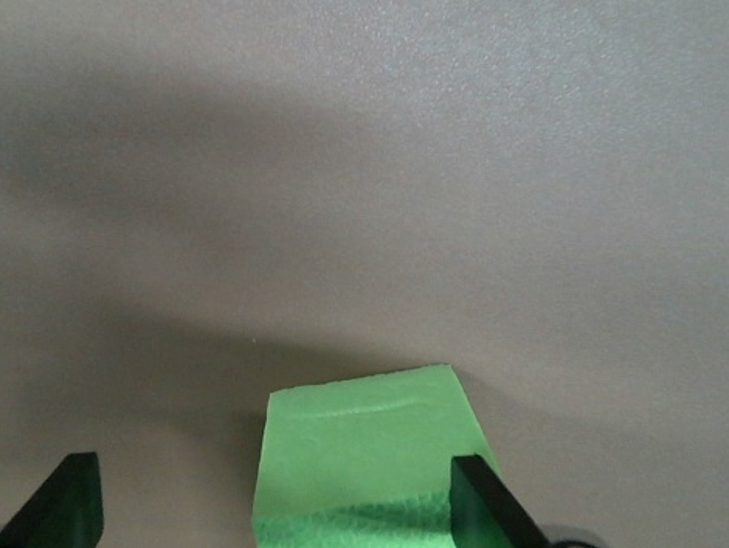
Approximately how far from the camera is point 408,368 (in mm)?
195

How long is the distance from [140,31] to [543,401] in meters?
0.17

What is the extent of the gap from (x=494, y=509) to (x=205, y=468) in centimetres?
11.1

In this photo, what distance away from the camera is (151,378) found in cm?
19.0

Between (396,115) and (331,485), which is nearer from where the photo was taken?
(331,485)

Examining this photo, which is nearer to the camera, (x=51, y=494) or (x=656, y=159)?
(x=51, y=494)

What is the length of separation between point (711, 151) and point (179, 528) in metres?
0.21

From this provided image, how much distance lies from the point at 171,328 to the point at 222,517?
7.1 cm

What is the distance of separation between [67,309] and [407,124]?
0.388 feet

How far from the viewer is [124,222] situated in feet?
0.57

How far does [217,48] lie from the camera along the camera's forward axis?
161 mm

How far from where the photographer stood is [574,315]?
0.19 metres

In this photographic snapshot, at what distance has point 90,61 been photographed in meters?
0.16

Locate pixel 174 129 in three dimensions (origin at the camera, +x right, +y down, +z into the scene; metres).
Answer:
(-0.055, -0.042, 0.167)

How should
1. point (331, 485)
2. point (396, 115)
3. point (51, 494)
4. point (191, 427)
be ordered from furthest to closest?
point (191, 427), point (396, 115), point (331, 485), point (51, 494)

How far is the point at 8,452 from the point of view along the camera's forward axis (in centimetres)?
19.5

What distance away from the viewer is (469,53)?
0.547 ft

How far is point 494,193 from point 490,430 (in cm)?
7.9

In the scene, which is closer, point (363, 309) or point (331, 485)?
point (331, 485)

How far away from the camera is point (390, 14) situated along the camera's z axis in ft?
0.53

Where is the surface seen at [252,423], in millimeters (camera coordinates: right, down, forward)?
(-37, 49, 197)

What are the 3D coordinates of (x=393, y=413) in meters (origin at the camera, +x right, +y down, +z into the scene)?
(0.008, 0.039, 0.172)

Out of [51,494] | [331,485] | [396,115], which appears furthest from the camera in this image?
[396,115]
